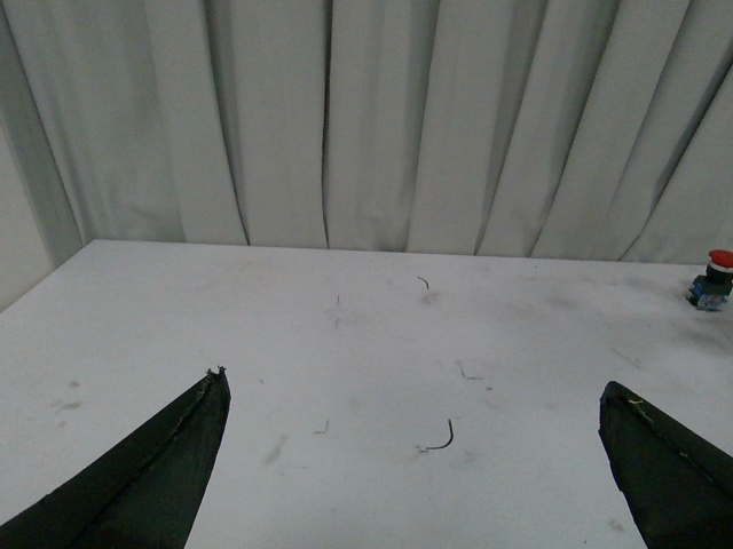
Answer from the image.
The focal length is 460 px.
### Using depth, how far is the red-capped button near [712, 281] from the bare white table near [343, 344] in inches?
19.2 inches

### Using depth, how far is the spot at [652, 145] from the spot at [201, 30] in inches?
22.5 inches

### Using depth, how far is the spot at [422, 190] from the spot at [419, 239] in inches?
3.4 inches

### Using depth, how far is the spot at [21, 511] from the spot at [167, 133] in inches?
17.2 inches

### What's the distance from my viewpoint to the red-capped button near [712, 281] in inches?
23.2 inches

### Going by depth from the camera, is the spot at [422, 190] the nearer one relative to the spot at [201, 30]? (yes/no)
No

